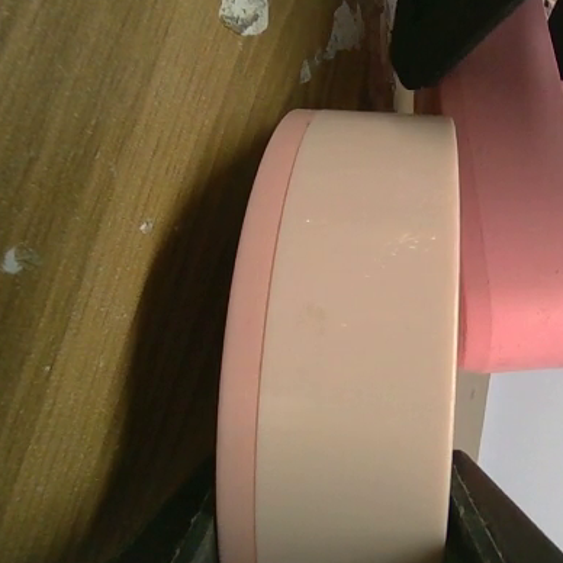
What lateral correction lines the TCP up with the round pale plug located at x=359, y=373? A rough figure will do. Answer: 3 millimetres right
Find how much the round pale plug located at x=359, y=373 is above or below the end effector axis, per the wrist camera. A rough figure will do. Answer: 29 millimetres up
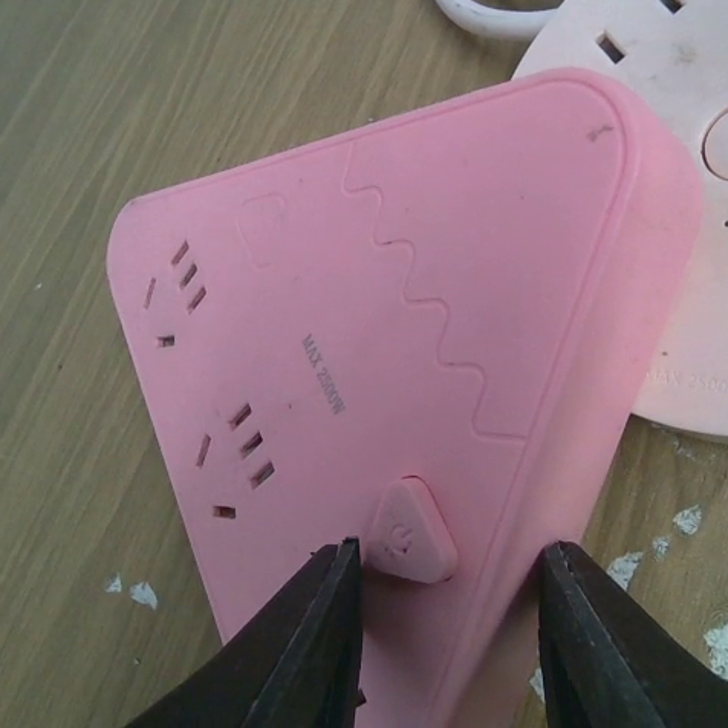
What lateral correction lines the TCP up with the small raised button? A rough figure will do. Answer: 6 millimetres left
Find how much the socket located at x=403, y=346 is above or below the end effector axis, per the wrist camera. A rough figure will do. Answer: 36 millimetres up
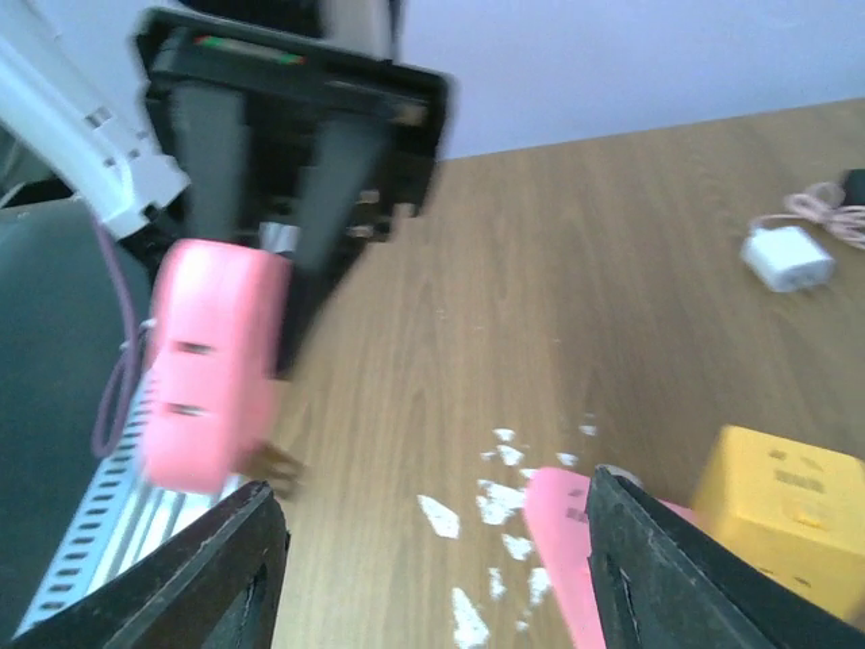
What lateral correction lines the TCP up with the yellow cube? A rough figure will do. Answer: 147 millimetres right
Find how much the yellow cube is above or below the end effector axis, per the wrist camera. A rough figure will do. Answer: 93 millimetres down
